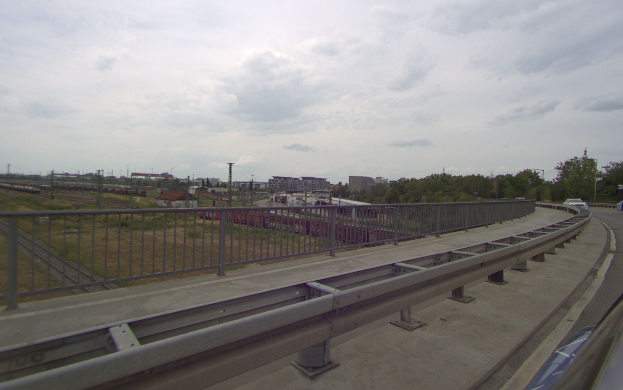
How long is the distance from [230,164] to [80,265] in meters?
35.3

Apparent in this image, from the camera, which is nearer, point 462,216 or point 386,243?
point 386,243

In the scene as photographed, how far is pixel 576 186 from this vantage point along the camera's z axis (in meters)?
66.7

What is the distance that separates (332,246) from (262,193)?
28348mm

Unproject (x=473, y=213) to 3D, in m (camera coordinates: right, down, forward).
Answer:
(5.98, 0.77, 11.57)

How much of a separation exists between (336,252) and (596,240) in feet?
128

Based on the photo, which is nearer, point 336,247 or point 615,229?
point 615,229

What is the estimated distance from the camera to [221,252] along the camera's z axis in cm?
4623

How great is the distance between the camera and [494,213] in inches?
529

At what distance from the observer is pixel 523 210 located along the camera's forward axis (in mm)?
18242

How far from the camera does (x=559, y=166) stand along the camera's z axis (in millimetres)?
72561

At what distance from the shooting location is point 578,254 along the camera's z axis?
25.0 feet

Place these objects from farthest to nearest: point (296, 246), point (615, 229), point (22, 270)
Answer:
point (296, 246), point (22, 270), point (615, 229)

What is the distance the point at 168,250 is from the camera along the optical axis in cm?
4622

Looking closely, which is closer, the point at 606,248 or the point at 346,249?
the point at 606,248

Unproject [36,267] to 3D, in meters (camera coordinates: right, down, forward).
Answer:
(-29.68, 8.04, 35.26)

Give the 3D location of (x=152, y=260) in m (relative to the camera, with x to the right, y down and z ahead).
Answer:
(-19.11, 8.19, 39.84)

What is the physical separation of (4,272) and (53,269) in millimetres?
4015

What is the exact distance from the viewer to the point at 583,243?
946cm

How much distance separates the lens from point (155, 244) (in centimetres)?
5006

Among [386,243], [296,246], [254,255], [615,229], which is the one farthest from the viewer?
[296,246]

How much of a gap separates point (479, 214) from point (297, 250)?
1549 inches

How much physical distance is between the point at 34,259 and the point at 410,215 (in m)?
49.1
